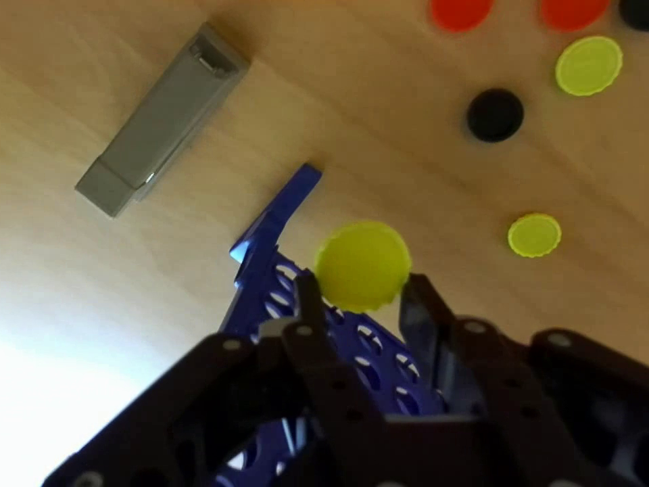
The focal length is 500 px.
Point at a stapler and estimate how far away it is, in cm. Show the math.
Position in the image: (163, 123)
Edges: (98, 208), (228, 42)
Apparent span = sqrt((228 - 98)^2 + (208 - 42)^2) = 211 px
Physical span ≈ 13.8 cm
Distance from the camera = focal length * physical span / apparent span = 500 * 13.8 / 211 = 32.7 cm
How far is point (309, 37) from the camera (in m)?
0.306
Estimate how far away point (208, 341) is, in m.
0.120
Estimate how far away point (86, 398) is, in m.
0.561
